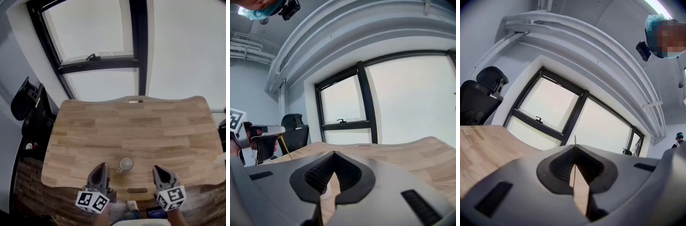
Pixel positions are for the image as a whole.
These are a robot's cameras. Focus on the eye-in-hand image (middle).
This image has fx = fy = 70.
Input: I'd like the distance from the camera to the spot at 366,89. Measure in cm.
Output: Its depth is about 85.7 centimetres.
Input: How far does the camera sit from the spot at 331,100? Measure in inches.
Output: Approximately 47.2 inches.
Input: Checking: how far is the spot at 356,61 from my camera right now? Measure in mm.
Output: Approximately 872 millimetres.
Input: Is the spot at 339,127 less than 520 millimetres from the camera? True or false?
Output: false
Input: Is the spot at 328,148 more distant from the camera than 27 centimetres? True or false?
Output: true
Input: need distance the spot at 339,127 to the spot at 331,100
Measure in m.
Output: Just about 0.488 metres.
